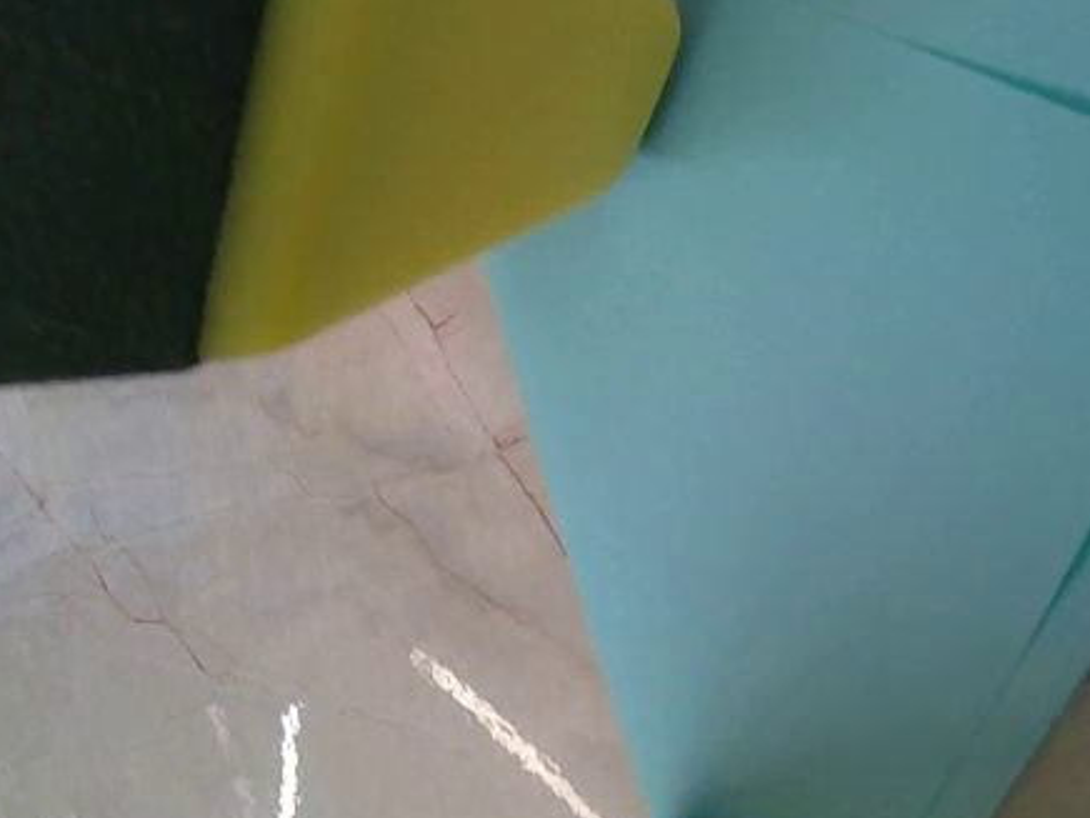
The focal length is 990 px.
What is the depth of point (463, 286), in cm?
9.9
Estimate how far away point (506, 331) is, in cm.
9.6
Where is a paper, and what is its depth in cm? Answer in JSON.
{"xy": [848, 358], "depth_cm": 7.5}
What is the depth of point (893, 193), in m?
0.07
